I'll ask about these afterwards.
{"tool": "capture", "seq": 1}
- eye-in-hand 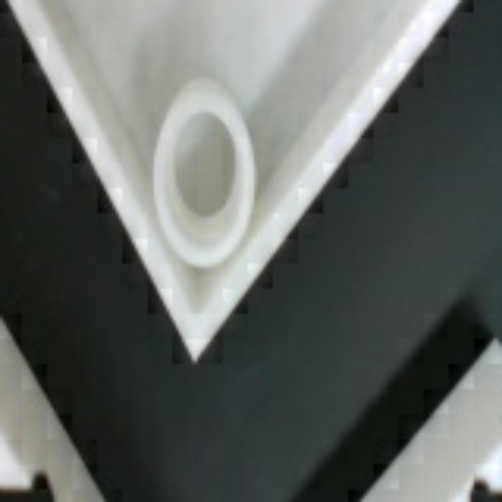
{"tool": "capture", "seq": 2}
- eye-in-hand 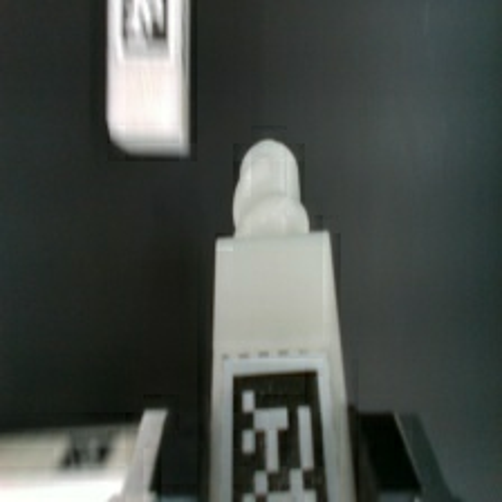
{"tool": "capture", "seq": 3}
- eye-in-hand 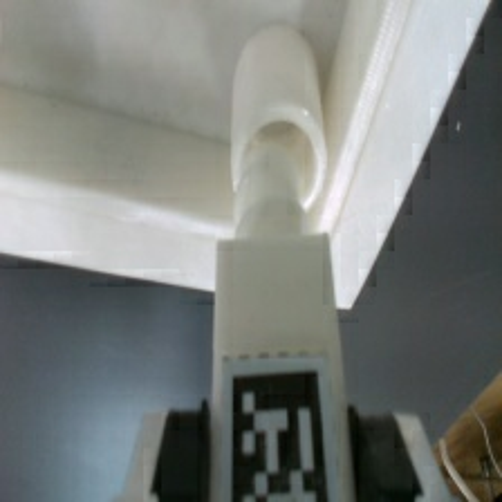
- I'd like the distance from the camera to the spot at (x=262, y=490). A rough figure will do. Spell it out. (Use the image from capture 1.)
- twenty-one centimetres
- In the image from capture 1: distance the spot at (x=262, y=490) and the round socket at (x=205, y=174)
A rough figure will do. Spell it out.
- eight centimetres
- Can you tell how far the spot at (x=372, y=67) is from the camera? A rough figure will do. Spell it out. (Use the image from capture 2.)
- nineteen centimetres
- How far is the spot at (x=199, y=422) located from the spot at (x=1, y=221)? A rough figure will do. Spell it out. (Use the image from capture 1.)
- nine centimetres
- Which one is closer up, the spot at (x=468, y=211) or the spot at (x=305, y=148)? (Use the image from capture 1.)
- the spot at (x=305, y=148)
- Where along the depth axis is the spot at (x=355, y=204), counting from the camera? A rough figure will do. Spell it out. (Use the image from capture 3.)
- thirteen centimetres
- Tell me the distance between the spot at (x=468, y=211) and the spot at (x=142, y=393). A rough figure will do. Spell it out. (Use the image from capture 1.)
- thirteen centimetres
